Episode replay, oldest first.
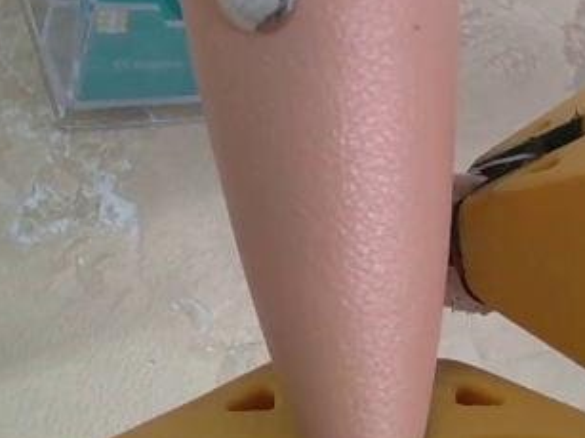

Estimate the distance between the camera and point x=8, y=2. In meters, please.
about 0.275m

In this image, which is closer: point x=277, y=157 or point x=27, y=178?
point x=277, y=157

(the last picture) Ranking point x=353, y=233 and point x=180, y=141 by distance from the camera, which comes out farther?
point x=180, y=141

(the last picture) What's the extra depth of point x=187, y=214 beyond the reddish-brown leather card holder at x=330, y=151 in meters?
about 0.213m

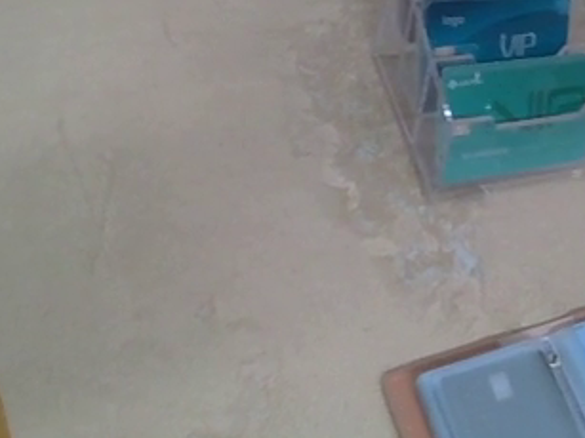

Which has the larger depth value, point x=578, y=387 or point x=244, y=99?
point x=244, y=99

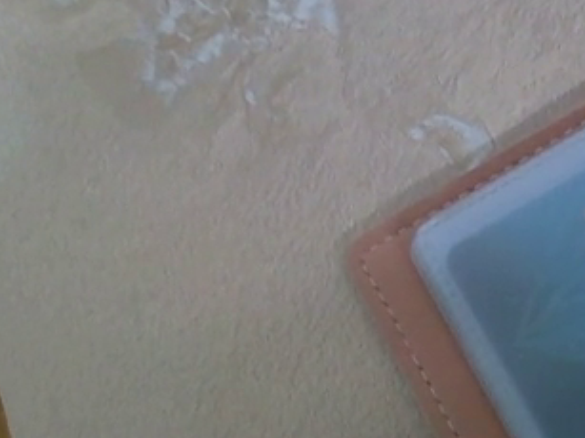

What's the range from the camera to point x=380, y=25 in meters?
about 0.139m

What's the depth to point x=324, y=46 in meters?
about 0.142m

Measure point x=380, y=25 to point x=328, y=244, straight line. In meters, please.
about 0.043m

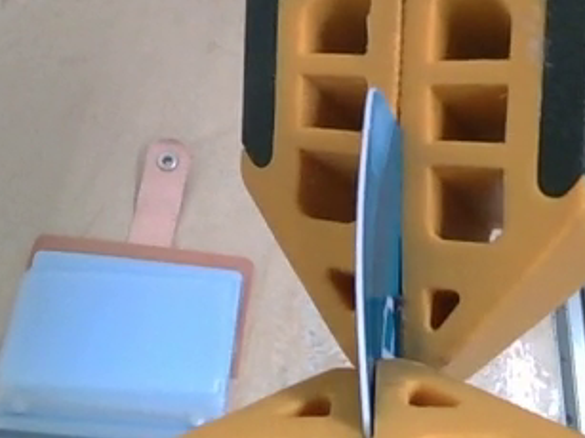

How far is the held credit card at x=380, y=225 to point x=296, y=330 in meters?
about 0.274m

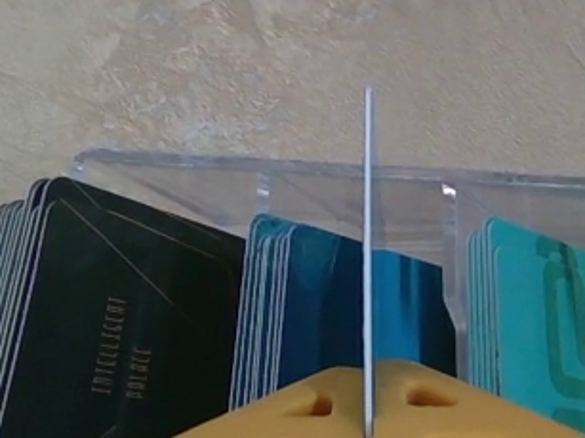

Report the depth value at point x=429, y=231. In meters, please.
about 0.185m

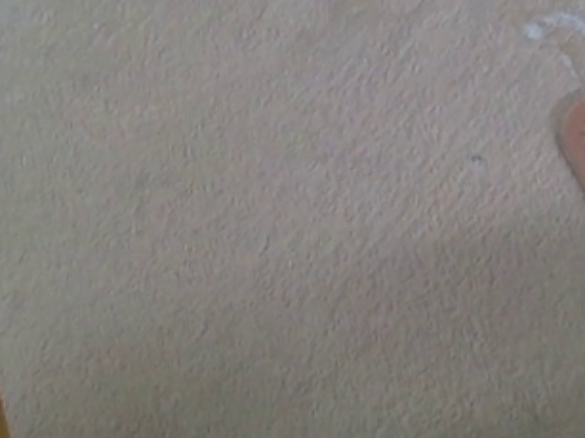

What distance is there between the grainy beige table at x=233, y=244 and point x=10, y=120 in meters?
about 0.041m

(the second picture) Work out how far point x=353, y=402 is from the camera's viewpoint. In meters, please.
about 0.322m

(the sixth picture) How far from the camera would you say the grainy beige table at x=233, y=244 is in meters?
about 0.110m

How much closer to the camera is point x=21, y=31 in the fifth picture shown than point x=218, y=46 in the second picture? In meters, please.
0.161m

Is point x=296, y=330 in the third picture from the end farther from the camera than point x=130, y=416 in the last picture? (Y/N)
Y

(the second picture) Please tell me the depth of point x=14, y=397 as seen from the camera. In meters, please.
about 0.303m

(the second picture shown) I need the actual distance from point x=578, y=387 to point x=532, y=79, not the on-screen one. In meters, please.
about 0.147m

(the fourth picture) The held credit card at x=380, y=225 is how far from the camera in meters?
about 0.093m

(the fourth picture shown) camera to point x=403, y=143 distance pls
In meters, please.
about 0.101m

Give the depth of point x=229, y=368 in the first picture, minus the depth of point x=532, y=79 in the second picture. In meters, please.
-0.103m

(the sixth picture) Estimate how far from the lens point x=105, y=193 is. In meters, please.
about 0.114m

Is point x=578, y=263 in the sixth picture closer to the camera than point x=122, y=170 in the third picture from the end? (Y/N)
Y

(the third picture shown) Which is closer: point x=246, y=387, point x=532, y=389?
point x=532, y=389

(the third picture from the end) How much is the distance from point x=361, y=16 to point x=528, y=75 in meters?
about 0.029m

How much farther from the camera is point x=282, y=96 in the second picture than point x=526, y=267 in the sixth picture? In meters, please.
0.283m

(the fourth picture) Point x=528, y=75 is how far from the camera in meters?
about 0.091m

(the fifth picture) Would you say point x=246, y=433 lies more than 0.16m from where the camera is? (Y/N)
N

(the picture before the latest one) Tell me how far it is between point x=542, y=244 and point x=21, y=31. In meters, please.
about 0.172m

